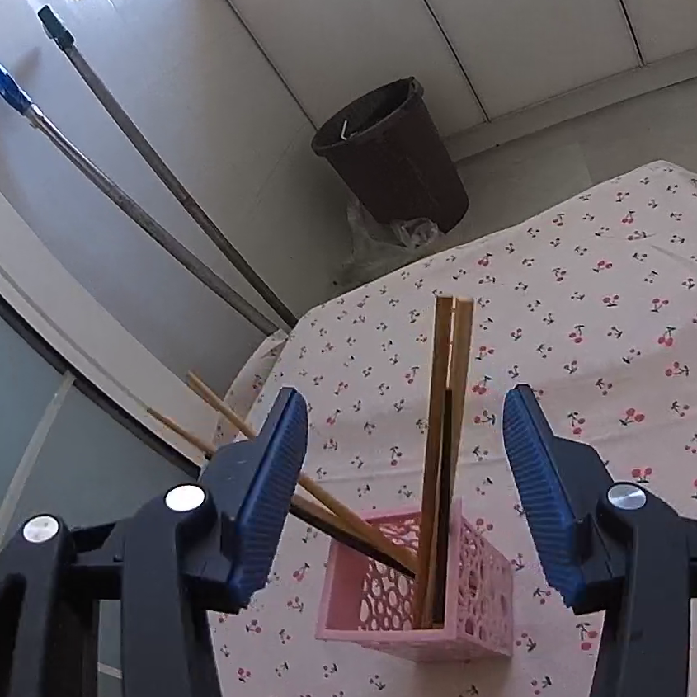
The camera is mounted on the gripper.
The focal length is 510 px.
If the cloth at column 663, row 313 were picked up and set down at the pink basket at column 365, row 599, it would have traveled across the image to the left.
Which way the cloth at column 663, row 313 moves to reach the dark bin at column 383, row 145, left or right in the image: left.
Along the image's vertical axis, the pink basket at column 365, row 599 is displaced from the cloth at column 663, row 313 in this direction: down.
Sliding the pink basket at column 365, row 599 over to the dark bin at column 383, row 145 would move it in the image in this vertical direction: up.
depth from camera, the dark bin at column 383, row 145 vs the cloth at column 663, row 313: farther
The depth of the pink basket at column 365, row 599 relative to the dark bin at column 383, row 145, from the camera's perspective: closer.
